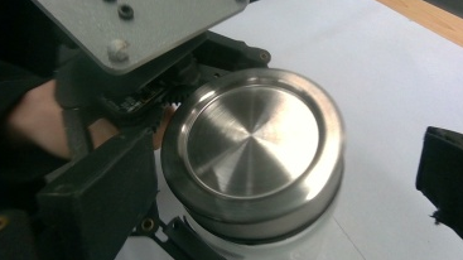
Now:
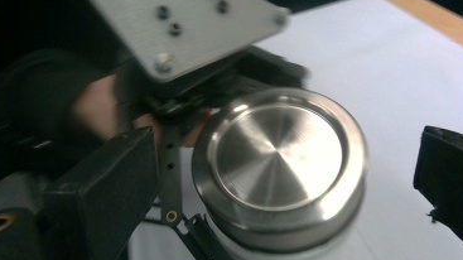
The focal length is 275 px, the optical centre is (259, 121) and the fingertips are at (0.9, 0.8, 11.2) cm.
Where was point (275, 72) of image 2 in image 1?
[238, 58]
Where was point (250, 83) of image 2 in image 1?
[213, 72]
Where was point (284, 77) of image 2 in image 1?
[248, 63]
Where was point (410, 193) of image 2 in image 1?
[384, 173]
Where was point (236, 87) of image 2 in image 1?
[198, 77]
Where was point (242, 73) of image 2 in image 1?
[203, 63]
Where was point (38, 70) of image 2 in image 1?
out of view
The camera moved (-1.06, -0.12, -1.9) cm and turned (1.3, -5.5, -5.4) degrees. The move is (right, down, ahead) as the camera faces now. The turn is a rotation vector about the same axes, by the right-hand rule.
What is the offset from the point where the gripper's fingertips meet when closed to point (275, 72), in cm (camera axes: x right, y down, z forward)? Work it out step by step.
In image 1: (238, 58)
Lens distortion: small
Without the rotation = (238, 58) rotated by (-1.3, 5.5, 5.4) degrees = (270, 64)
Shift in y = 64 - 72 = -8 px, too small to triangulate
Estimated depth ~ 16.8 cm
Right of the camera = (x - centre x) * depth / focal length = (275 - 259) * 16.8 / 275 = 1.0 cm
Down from the camera = (y - centre y) * depth / focal length = (72 - 121) * 16.8 / 275 = -3.0 cm
From the fingertips = (right, down, depth) - fingertips = (1.0, -3.0, 16.8) - (0.9, 0.8, 11.2) = (0.1, -3.8, 5.6) cm
Would closing now pinch that exact spot? no
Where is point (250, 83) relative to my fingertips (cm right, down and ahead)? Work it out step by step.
In image 1: (213, 72)
Lens distortion: small
Without the rotation = (213, 72) rotated by (-1.3, 5.5, 5.4) degrees = (244, 76)
Shift in y = 76 - 83 = -7 px, too small to triangulate
Estimated depth ~ 15.8 cm
Right of the camera = (x - centre x) * depth / focal length = (250 - 259) * 15.8 / 275 = -0.5 cm
Down from the camera = (y - centre y) * depth / focal length = (83 - 121) * 15.8 / 275 = -2.2 cm
From the fingertips = (right, down, depth) - fingertips = (-0.5, -2.2, 15.8) - (0.9, 0.8, 11.2) = (-1.4, -3.0, 4.6) cm
Would closing now pinch that exact spot? no
